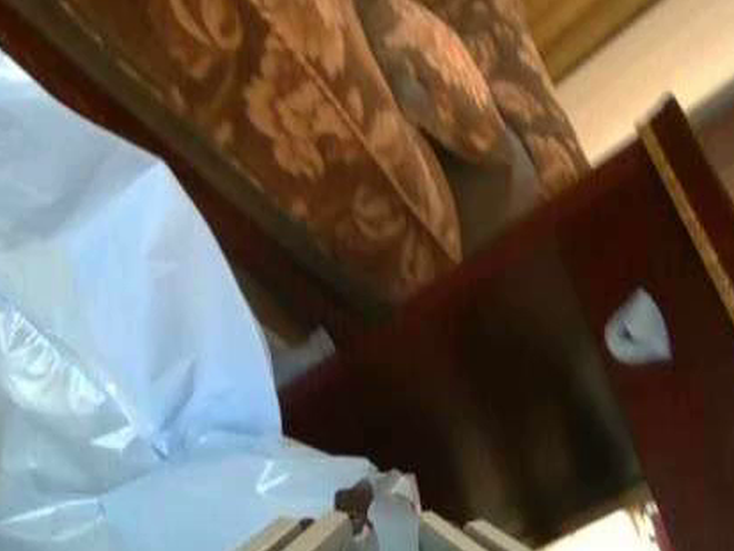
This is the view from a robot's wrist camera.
- distance camera to point column 389, row 155: 41.8 inches
- camera range to point column 697, row 376: 23.1 inches
- depth diff point column 731, row 133 - point column 467, row 298: 64.7 inches
- camera depth of point column 584, row 220: 27.9 inches
